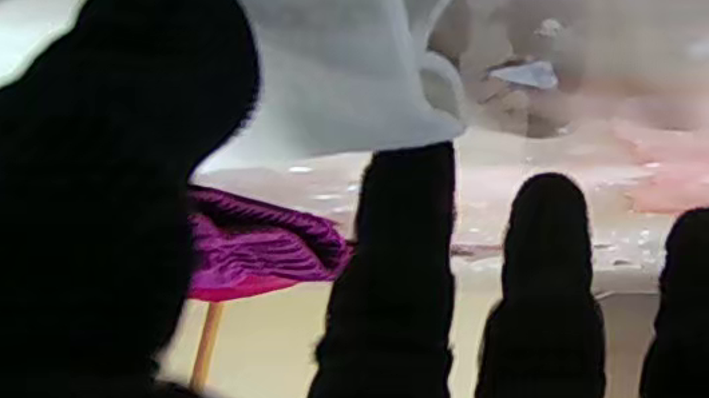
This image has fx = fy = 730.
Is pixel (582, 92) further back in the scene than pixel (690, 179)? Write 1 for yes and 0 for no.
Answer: 0
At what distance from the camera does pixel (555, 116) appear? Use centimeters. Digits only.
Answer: 15.5
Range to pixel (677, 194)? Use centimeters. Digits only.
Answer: 21.6
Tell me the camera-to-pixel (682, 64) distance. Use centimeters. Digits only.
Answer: 12.3
